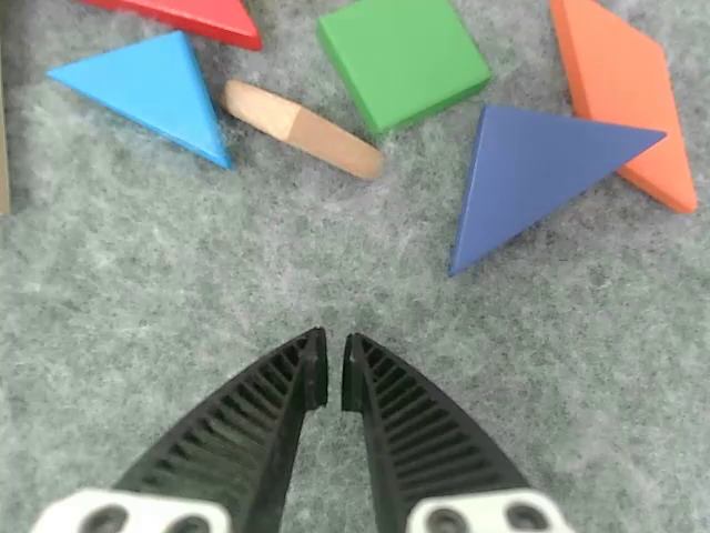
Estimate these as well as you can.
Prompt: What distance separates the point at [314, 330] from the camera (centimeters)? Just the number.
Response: 12.2

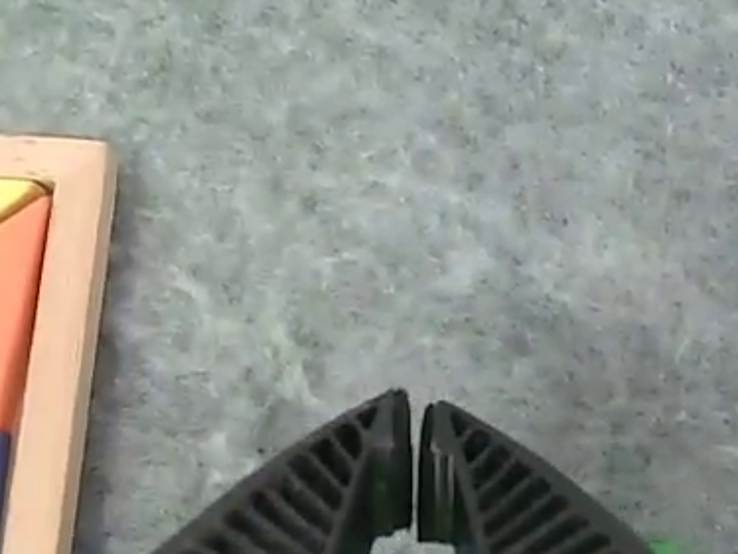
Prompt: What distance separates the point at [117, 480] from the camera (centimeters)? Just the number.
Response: 18.7

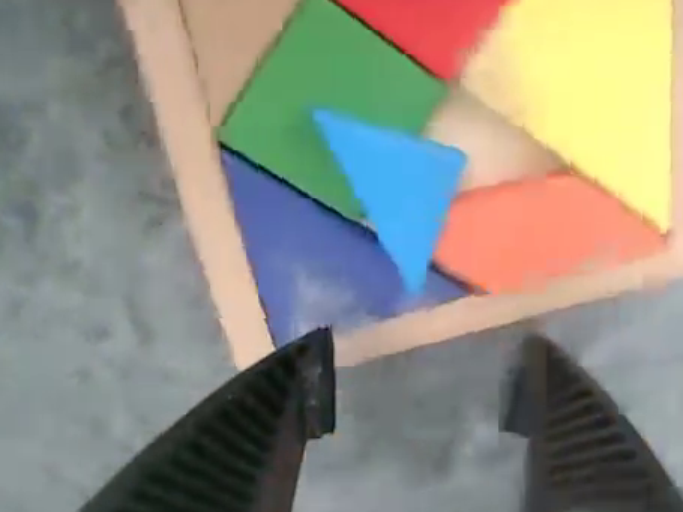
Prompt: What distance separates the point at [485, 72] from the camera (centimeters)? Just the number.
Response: 14.4

